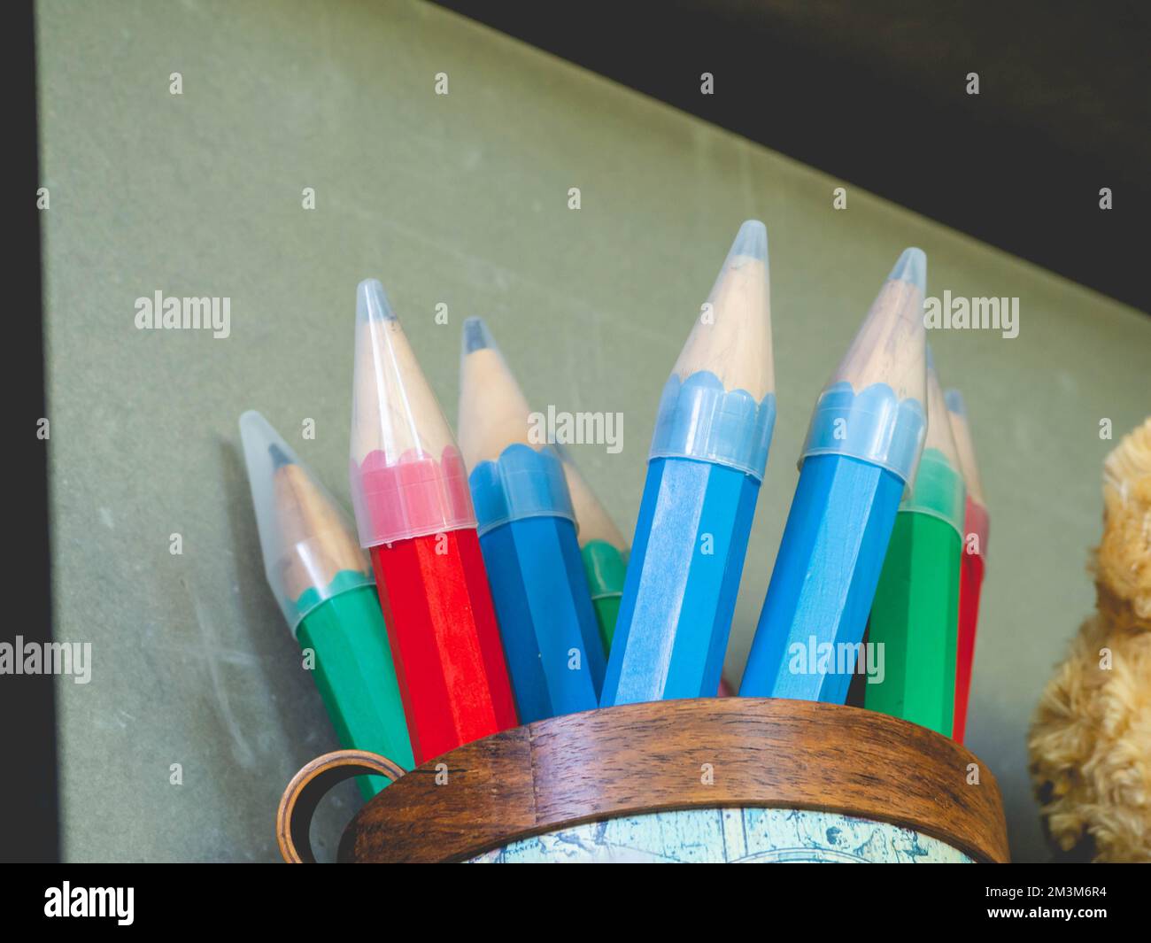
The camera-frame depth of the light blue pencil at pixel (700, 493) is 35.6 cm.
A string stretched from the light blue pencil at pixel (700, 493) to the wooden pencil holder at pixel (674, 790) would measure 5.5 cm.
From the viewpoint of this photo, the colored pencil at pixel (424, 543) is 36.4 cm away.
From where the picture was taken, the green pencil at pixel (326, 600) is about 38.1 cm away.
